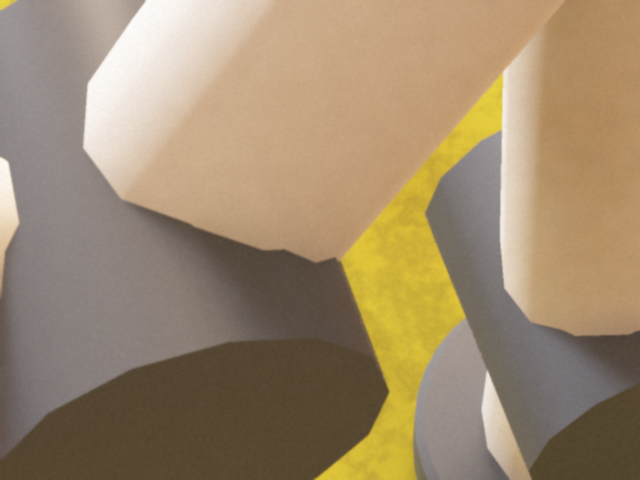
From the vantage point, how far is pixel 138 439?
48.3cm

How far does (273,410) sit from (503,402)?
9.13 inches

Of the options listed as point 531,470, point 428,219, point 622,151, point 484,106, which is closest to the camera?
point 622,151

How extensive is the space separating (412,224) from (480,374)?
0.11 m

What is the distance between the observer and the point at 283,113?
0.45 meters

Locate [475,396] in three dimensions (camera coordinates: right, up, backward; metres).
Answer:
(0.069, -0.069, -0.835)

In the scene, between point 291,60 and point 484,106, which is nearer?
point 291,60

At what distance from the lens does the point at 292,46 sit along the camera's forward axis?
1.469ft

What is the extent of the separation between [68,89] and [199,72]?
0.05 metres

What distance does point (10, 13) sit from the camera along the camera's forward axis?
50.7cm

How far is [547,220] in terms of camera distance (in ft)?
2.04

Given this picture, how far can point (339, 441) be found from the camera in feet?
1.72

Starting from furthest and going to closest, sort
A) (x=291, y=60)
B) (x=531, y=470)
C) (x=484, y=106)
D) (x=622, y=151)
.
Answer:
(x=484, y=106) > (x=531, y=470) > (x=622, y=151) > (x=291, y=60)

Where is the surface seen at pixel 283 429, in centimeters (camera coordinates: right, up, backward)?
(-1.0, -5.1, -50.5)

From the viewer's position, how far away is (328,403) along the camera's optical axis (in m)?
0.50

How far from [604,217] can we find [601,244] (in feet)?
0.06

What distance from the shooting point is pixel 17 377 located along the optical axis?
46.8 cm

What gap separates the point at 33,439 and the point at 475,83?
0.14m

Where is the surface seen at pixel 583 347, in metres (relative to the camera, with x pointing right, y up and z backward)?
(0.094, -0.038, -0.673)

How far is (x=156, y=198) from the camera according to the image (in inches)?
18.56

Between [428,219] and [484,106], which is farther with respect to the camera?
[484,106]

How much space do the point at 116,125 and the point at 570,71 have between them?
14.2cm
